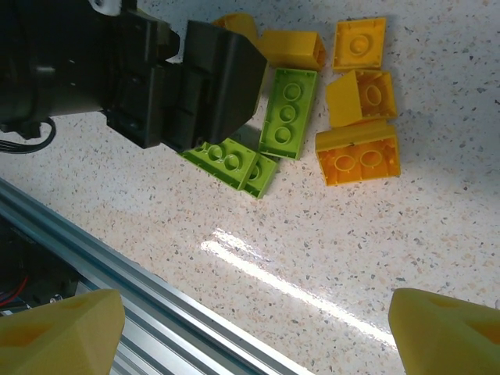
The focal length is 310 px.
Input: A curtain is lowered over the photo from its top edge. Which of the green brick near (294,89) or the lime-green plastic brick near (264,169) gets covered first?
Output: the green brick
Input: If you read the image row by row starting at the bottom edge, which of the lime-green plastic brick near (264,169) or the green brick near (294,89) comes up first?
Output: the lime-green plastic brick
